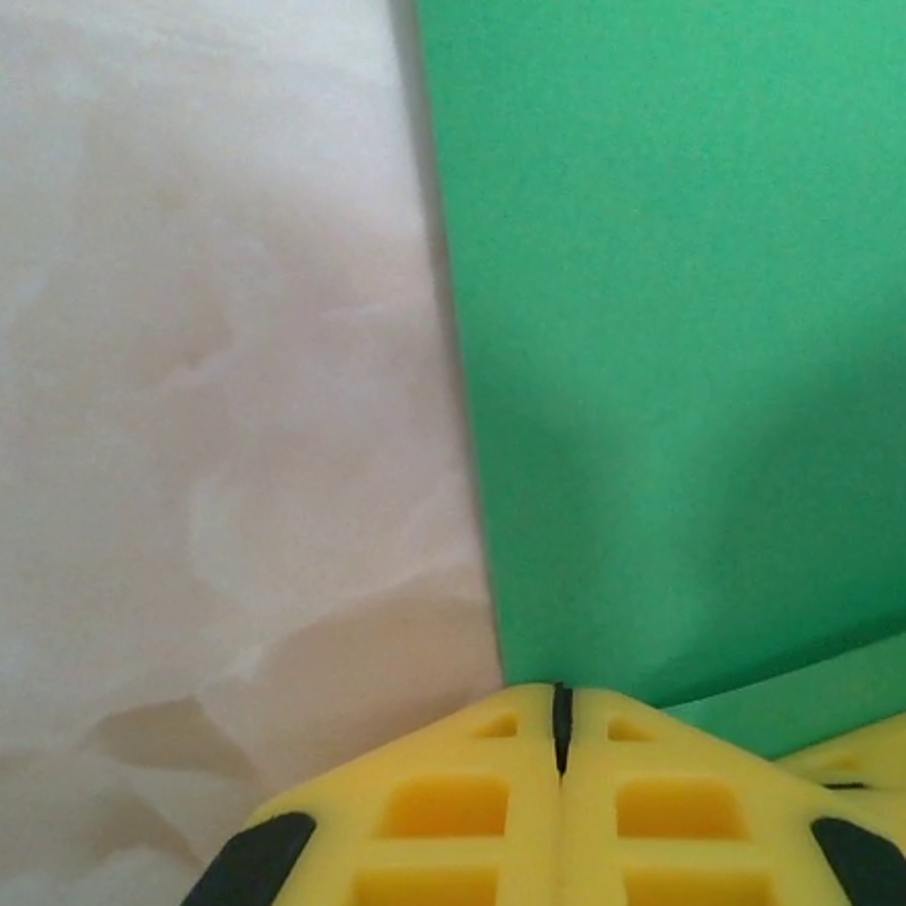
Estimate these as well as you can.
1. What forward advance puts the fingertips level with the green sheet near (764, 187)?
about 0.023 m
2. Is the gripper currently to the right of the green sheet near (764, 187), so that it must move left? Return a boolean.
false
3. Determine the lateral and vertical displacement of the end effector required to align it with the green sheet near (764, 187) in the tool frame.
0.022 m right, 0.058 m up
